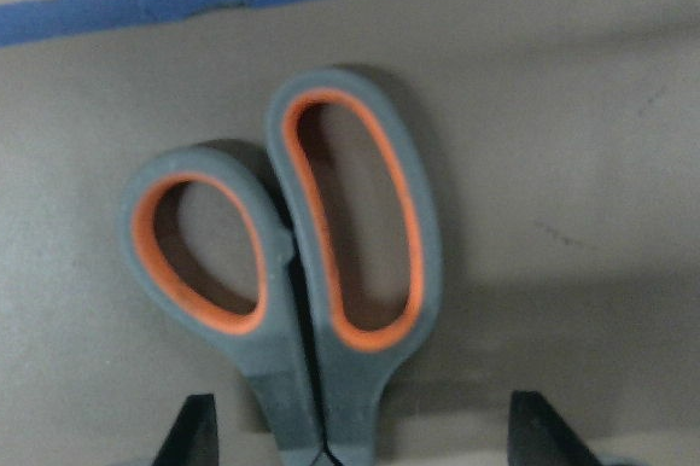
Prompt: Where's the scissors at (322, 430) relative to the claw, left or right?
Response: Left.

